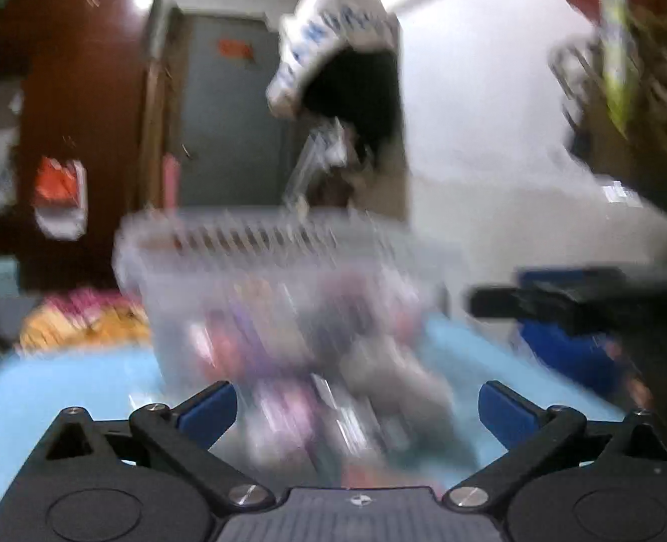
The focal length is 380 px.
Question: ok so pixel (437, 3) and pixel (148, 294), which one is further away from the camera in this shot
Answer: pixel (437, 3)

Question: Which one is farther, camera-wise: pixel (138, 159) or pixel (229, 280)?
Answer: pixel (138, 159)

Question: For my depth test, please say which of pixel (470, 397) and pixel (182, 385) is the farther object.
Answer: pixel (470, 397)

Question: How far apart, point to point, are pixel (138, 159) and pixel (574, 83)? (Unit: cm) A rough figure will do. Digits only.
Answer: 239

